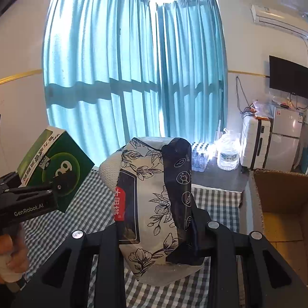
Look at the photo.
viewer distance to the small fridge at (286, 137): 1.081 m
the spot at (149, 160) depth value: 0.102 m
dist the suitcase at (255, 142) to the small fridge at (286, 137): 0.389 m
